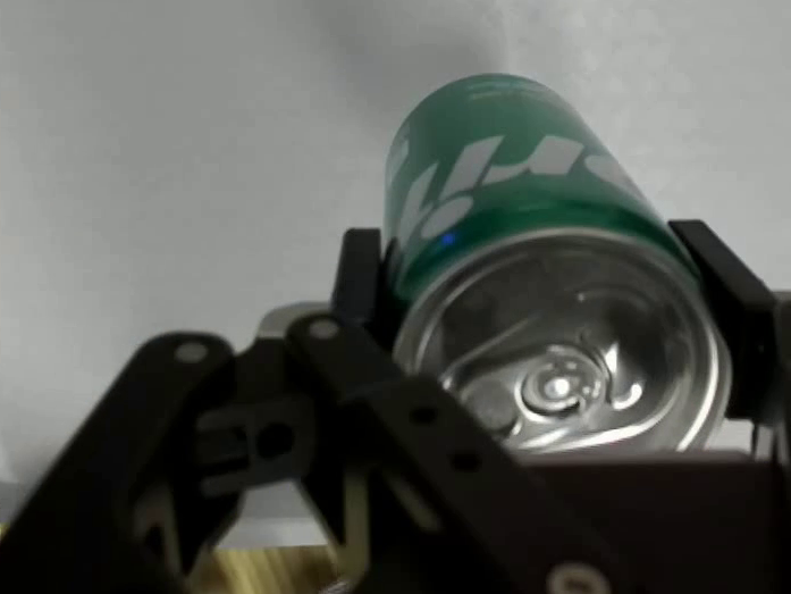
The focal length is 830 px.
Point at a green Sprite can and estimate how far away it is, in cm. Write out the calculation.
Position in the image: (558, 328)
Edges: (387, 268), (688, 258)
Size in the image = √((688 - 387)² + (268 - 258)²) = 301 px
Actual size ≈ 5.1 cm
Depth = focal length · actual size / size in the image = 830 · 5.1 / 301 = 14.1 cm
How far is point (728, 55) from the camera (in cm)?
28.0
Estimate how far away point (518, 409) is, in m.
0.142
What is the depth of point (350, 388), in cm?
10.3
